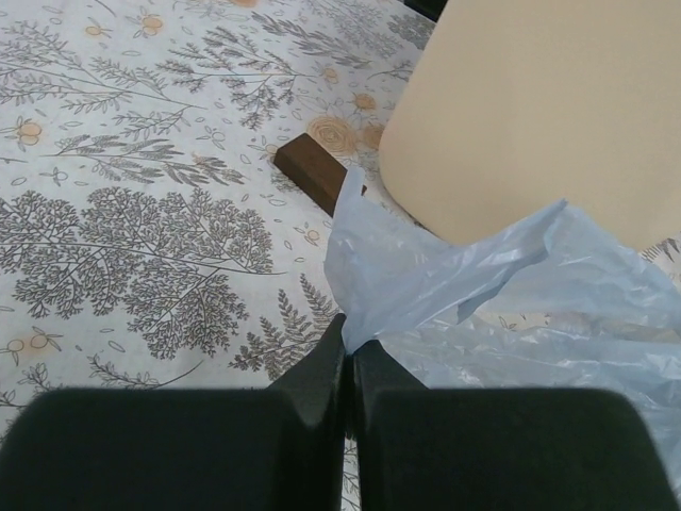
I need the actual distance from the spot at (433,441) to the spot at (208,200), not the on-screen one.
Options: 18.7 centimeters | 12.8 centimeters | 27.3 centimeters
27.3 centimeters
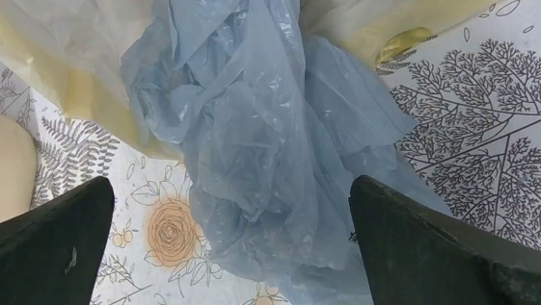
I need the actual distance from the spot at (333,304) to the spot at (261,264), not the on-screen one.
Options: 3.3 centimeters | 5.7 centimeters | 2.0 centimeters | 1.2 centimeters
5.7 centimeters
